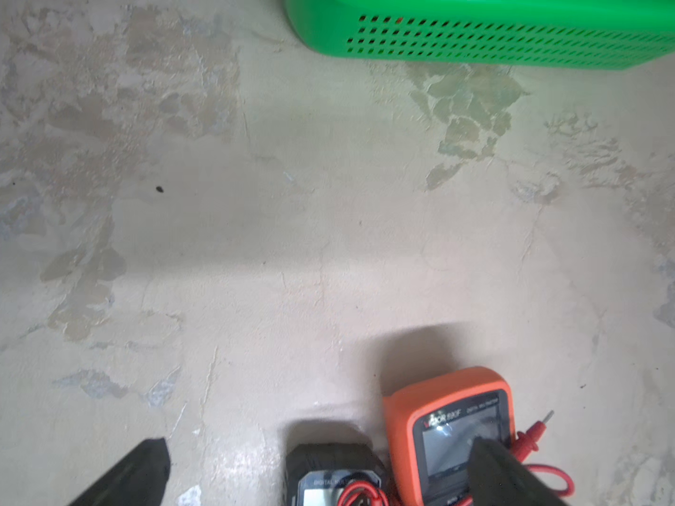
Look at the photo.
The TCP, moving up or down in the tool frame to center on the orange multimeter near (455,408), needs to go 2.5 in down.
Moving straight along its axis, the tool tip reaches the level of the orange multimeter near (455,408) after 2.9 in.
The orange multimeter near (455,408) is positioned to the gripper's right.
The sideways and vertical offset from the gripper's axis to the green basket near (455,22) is 3.0 in to the right and 5.0 in up.
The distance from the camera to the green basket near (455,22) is 7.1 in.
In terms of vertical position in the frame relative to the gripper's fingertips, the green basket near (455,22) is further up.
